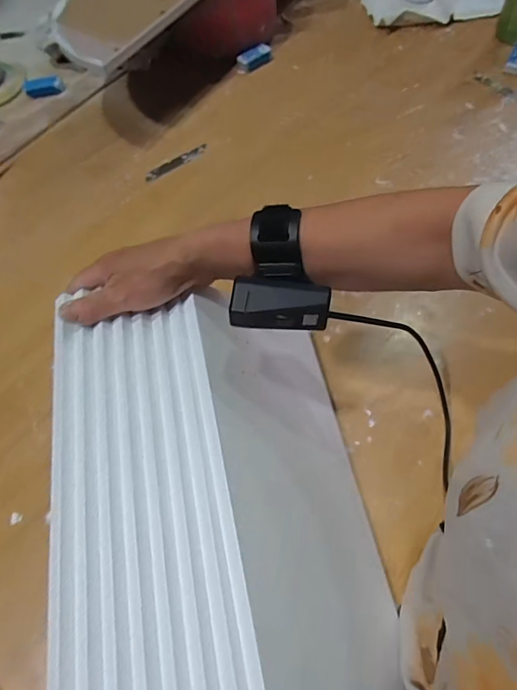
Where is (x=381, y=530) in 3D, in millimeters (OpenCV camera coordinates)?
(116, 165, 390)

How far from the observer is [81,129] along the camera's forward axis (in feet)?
2.221

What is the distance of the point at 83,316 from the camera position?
0.365m

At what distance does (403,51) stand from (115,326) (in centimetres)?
67.5

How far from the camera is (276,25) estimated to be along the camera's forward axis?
738 millimetres

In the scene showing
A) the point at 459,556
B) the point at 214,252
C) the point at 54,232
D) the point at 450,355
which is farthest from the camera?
the point at 54,232

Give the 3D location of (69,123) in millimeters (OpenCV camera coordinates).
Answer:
(-268, -329, 684)

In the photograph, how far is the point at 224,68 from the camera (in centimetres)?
76.5

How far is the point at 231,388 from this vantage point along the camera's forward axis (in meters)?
0.340

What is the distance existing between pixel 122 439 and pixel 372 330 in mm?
281

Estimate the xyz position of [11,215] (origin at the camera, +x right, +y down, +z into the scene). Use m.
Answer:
(-0.312, -0.172, 0.619)

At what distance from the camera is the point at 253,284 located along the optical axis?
312 mm

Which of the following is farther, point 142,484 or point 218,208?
point 218,208

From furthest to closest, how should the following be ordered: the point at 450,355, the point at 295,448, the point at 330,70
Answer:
the point at 330,70
the point at 450,355
the point at 295,448

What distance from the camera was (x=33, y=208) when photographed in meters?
0.620

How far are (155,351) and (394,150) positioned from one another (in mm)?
457

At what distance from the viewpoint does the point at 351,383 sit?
1.492 feet

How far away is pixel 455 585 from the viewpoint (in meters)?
0.201

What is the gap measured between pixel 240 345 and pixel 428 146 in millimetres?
438

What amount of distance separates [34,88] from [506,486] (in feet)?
2.777

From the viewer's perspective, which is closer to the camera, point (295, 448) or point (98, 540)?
point (98, 540)

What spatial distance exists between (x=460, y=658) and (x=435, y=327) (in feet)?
1.110

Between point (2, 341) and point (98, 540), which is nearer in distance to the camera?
point (98, 540)
